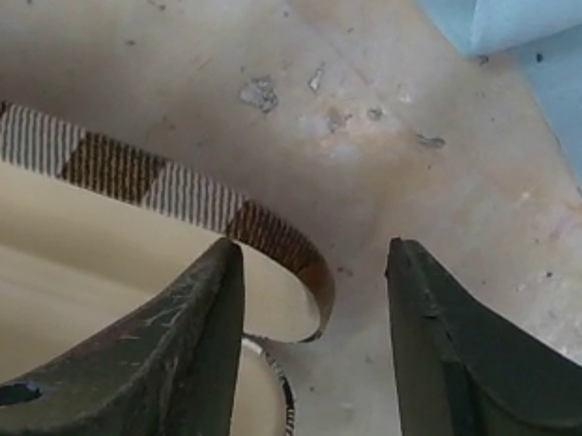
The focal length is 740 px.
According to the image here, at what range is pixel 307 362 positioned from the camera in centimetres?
18.6

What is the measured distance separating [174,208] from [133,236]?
66 mm

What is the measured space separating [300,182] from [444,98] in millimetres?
40

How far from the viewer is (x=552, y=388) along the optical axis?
7.6 cm

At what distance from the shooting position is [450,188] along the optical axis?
172 millimetres

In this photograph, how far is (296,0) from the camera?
0.17m

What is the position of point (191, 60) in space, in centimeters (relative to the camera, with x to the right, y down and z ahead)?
(-2.4, -3.9, 18.2)

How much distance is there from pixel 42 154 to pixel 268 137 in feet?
0.20

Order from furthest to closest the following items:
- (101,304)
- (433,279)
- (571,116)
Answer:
1. (101,304)
2. (571,116)
3. (433,279)

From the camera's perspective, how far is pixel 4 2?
19.0cm

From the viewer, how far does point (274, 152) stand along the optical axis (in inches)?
7.10

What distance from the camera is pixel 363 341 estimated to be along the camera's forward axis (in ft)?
0.60

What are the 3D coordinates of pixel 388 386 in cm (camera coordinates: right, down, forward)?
(2.4, 4.1, 18.2)

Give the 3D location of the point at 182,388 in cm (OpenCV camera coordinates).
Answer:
(-1.2, 1.8, 8.3)

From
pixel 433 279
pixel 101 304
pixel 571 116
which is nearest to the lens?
pixel 433 279

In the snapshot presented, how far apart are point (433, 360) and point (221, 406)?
0.04m

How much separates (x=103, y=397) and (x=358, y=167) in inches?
4.38

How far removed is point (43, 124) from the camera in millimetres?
137

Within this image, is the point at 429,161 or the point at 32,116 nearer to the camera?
the point at 32,116

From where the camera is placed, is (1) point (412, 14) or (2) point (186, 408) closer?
(2) point (186, 408)

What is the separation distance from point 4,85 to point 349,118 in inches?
3.59

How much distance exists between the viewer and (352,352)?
183 mm

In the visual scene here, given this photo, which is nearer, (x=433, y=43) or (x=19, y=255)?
(x=433, y=43)
